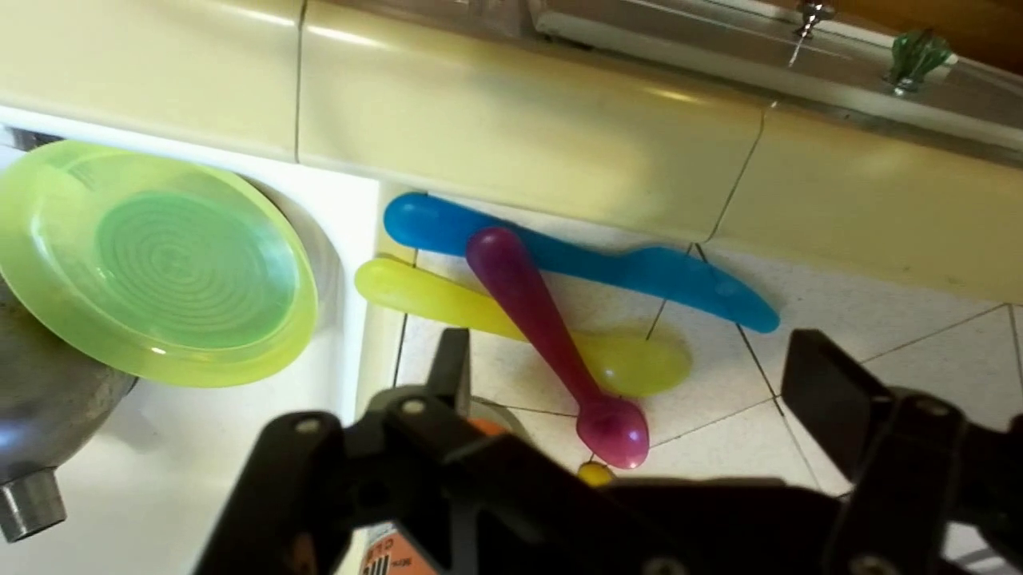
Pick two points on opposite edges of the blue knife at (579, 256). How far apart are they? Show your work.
True span ~ 16.5 cm
Edge pixels: (385, 210), (769, 302)
Span in pixels = sqrt((769 - 385)**2 + (302 - 210)**2) = 395 px
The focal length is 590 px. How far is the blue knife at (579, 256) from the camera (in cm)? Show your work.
Distance from the camera = focal length * true span / span in pixels = 590 * 16.5 / 395 = 24.6 cm
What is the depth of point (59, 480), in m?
0.564
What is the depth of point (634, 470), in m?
0.322
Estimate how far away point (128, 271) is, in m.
0.377
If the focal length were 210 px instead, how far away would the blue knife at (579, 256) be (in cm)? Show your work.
Distance from the camera = focal length * true span / span in pixels = 210 * 16.5 / 395 = 8.8 cm
